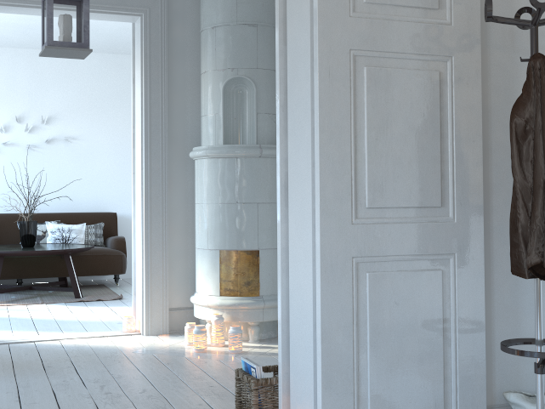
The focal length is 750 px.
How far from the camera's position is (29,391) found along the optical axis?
3.86 m

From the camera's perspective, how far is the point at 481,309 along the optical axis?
2793mm

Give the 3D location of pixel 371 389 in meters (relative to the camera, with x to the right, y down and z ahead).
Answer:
(0.34, 0.64, 2.63)

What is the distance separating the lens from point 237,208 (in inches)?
201

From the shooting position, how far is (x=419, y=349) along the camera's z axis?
270 cm

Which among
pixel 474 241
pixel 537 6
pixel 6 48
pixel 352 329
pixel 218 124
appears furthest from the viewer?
pixel 6 48

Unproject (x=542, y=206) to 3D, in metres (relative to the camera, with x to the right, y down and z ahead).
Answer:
(0.87, 0.00, 2.46)

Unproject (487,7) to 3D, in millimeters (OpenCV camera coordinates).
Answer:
(732, -672, 2560)

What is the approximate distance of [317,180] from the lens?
2566 millimetres

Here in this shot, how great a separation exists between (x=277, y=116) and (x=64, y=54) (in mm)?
1430

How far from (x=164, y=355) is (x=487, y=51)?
9.30ft

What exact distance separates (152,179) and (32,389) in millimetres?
1940

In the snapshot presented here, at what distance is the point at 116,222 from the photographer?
29.9ft

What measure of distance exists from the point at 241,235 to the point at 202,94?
106 centimetres

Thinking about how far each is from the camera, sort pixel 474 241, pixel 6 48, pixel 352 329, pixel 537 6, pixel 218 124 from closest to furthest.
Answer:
pixel 537 6, pixel 352 329, pixel 474 241, pixel 218 124, pixel 6 48

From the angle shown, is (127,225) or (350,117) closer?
(350,117)

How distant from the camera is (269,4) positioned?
522 cm

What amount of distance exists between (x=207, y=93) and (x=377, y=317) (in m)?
3.00

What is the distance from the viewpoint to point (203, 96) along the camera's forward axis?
17.5 feet

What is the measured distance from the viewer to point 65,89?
9.12 m

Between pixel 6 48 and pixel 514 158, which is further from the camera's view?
pixel 6 48

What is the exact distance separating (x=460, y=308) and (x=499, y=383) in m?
0.40

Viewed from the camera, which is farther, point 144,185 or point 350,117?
point 144,185
